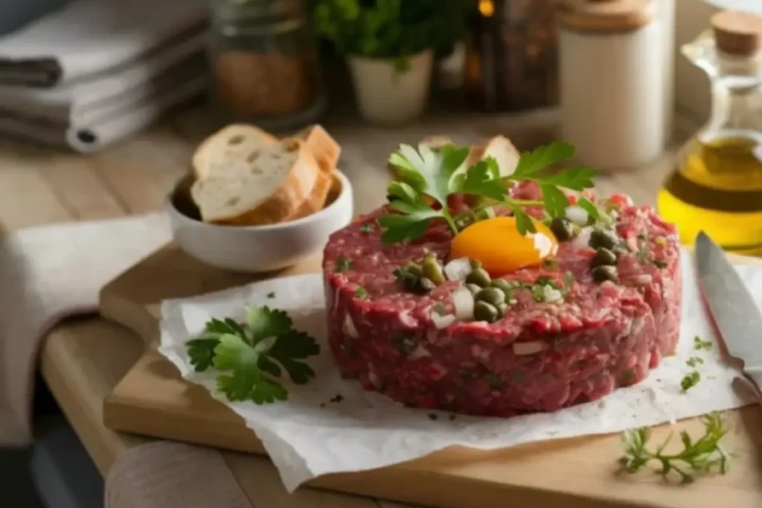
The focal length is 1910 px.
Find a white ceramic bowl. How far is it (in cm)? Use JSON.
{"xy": [256, 236], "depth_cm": 80.1}
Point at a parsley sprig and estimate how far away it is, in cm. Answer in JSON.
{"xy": [474, 183], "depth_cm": 75.0}
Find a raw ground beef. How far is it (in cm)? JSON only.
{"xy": [509, 343], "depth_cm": 69.5}
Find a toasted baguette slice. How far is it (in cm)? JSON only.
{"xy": [259, 186], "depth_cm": 82.1}
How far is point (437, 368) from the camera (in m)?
0.707
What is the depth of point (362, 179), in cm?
94.2
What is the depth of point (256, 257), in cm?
80.7
